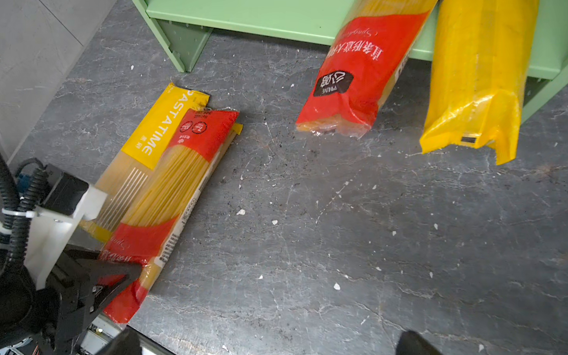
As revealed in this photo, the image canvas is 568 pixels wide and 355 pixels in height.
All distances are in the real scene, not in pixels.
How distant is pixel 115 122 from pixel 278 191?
336mm

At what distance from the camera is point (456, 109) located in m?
0.216

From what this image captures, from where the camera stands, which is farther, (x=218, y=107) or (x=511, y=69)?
(x=218, y=107)

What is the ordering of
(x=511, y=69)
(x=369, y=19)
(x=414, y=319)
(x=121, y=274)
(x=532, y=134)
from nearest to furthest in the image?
(x=511, y=69) → (x=369, y=19) → (x=121, y=274) → (x=414, y=319) → (x=532, y=134)

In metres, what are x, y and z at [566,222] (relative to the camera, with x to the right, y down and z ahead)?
(0.326, 0.050, 0.320)

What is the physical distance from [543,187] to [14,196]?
1.765 feet

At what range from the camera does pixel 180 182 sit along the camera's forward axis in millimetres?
341

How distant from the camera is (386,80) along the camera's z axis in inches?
9.68

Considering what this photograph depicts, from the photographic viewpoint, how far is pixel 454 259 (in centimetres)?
32.0

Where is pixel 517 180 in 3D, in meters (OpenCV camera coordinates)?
(0.290, 0.005, 0.343)

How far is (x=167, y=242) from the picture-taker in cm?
32.7

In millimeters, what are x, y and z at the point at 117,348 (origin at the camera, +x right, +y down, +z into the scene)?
(-51, 49, 76)

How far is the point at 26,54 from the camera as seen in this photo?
52.3 cm

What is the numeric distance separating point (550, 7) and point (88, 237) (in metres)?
0.628

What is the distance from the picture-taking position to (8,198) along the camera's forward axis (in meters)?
0.184

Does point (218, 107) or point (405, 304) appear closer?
point (405, 304)

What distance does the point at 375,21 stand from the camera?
0.251 m

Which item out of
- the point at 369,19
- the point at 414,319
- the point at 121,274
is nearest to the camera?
the point at 369,19

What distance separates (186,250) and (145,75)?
1.108 feet

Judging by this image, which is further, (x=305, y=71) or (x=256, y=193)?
(x=305, y=71)

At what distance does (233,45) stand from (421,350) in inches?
20.30

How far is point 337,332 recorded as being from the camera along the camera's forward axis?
1.014ft

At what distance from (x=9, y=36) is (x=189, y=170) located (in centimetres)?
49.2
